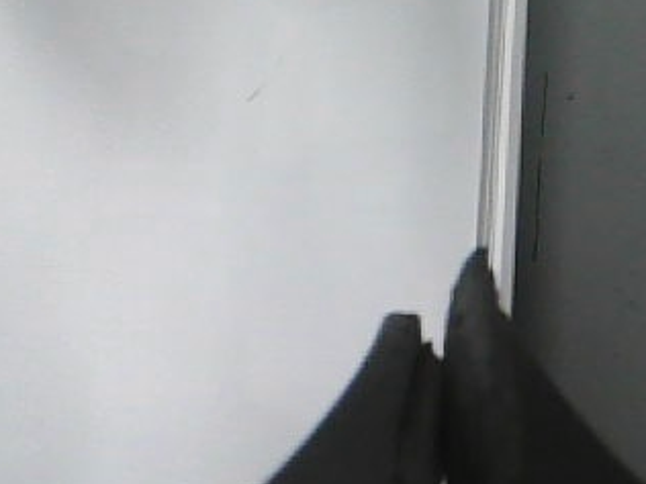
depth at pixel (62, 37): 29.2 centimeters
depth at pixel (626, 248): 99.9 centimeters
depth at pixel (510, 70): 37.4 centimeters
depth at pixel (452, 45): 36.1 centimeters
depth at pixel (456, 68): 36.2 centimeters
depth at pixel (219, 417): 32.2 centimeters
pixel (587, 464) distance from viewpoint: 8.7 centimeters
